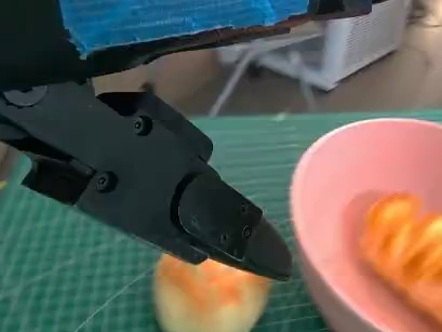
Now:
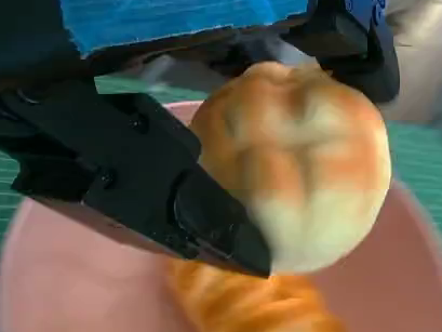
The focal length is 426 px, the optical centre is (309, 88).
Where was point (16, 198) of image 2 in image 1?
hidden
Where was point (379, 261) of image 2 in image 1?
out of view
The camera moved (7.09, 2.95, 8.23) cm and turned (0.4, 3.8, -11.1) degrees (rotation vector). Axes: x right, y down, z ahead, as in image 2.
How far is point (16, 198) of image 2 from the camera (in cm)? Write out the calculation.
Match in image 1: hidden, so can't triangulate
Depth by eye ≈ 26.5 cm
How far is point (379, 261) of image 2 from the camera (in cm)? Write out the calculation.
Match in image 1: out of view, so can't triangulate
Depth by eye ≈ 23.1 cm
